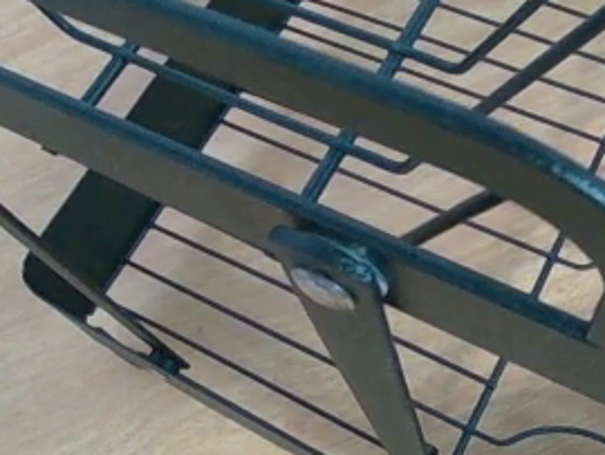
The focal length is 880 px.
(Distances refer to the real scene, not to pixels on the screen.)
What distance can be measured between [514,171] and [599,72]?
0.328 meters

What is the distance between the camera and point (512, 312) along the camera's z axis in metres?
0.087

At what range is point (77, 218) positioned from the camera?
12.81 inches

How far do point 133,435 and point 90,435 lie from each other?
1.7 cm

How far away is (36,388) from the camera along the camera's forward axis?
1.189 feet

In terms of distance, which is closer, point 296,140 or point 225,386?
point 225,386

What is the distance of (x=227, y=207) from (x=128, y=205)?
0.254 m

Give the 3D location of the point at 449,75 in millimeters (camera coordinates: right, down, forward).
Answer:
(65, -67, 379)

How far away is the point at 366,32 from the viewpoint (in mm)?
381

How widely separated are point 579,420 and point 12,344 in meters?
0.229

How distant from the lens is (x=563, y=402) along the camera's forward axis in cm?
31.9

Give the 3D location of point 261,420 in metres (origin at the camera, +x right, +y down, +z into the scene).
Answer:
(-0.014, 0.070, 0.322)

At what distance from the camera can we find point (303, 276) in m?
0.103

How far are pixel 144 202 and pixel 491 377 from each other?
0.504ft

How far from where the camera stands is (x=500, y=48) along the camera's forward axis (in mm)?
380

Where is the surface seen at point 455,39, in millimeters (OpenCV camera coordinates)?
(69, -84, 387)

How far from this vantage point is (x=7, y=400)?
363 millimetres

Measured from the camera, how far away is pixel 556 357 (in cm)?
9.2
